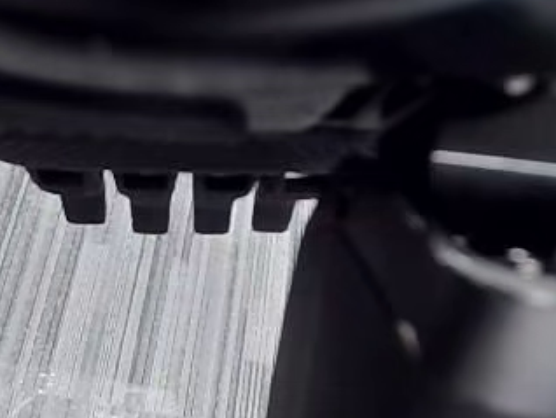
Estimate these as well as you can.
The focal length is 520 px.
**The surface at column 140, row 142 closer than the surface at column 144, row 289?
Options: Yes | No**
Yes

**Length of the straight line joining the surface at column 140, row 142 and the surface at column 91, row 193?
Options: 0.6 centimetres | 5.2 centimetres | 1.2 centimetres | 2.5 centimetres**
5.2 centimetres

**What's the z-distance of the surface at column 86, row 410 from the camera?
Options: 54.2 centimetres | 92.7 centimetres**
54.2 centimetres

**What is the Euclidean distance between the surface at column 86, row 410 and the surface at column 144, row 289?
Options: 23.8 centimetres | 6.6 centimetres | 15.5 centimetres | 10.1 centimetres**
15.5 centimetres

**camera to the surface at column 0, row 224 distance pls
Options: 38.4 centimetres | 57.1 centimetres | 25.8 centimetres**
57.1 centimetres

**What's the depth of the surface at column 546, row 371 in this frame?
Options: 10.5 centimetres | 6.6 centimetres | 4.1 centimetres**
4.1 centimetres

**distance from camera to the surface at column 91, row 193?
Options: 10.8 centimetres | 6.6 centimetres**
10.8 centimetres

